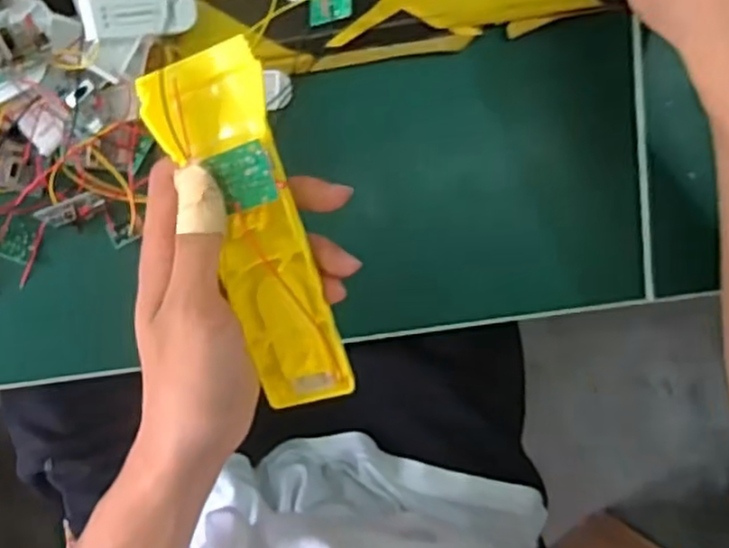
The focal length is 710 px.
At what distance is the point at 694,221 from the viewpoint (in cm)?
44.2

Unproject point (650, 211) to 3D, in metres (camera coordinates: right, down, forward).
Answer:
(0.151, -0.030, 0.450)

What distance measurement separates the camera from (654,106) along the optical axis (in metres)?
0.449

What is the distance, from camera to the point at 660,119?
0.454 m

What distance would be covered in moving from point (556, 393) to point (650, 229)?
31.88 inches

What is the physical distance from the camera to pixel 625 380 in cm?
125.3

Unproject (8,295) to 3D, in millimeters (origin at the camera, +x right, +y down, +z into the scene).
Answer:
(-205, 11, 379)

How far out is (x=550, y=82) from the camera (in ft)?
1.440

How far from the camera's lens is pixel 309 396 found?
1.131 feet

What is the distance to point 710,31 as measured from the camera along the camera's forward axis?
1.222 ft

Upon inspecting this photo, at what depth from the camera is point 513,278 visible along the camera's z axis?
0.438m

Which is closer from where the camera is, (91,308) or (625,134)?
(91,308)

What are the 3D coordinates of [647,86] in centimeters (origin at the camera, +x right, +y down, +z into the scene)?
(14.6, -9.8, 44.9)

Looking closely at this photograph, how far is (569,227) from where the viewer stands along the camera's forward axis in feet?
1.451

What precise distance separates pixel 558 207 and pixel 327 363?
0.581 feet

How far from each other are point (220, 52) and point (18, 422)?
0.359 m

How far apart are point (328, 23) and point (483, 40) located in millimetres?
89

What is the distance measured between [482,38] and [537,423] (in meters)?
0.893

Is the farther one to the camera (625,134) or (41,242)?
(625,134)

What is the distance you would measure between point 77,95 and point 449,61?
203 mm
